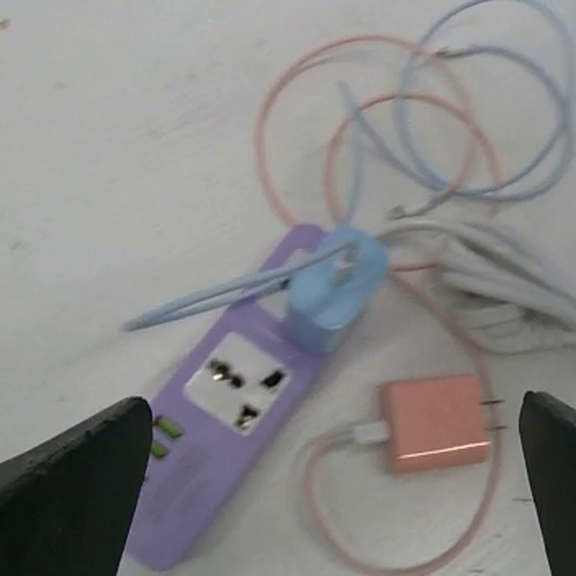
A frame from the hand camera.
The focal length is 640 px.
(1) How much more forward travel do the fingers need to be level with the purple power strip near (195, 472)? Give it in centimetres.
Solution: 3.9 cm
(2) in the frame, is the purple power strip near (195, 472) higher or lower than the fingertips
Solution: lower
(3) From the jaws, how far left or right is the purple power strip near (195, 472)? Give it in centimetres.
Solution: left: 6.3 cm
